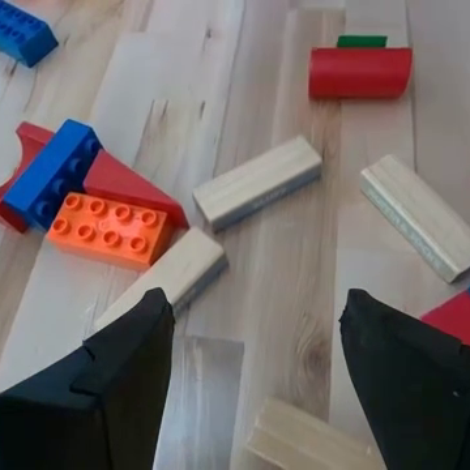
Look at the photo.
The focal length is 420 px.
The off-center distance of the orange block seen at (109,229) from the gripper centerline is 2.8 inches left.
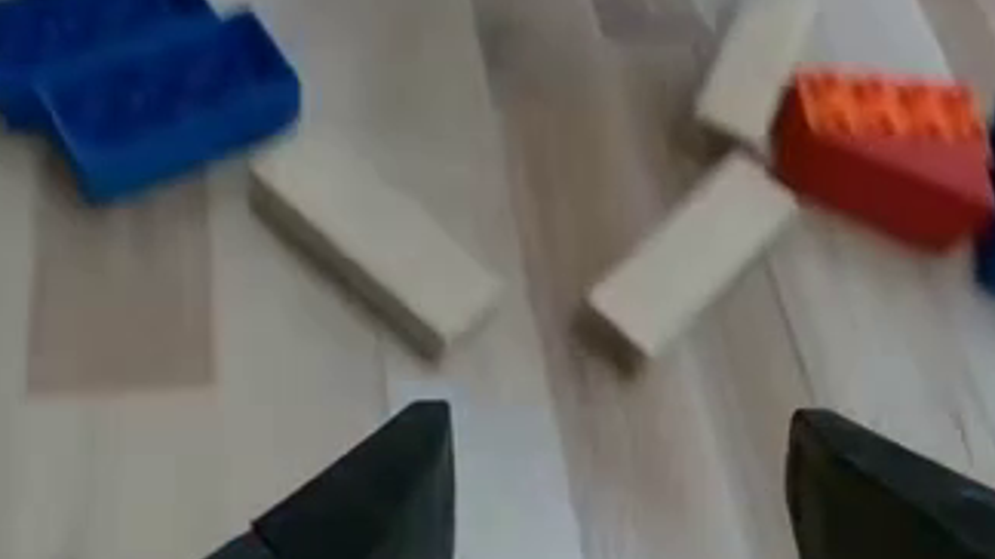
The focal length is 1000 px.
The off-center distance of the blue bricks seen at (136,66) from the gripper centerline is 4.8 inches left.
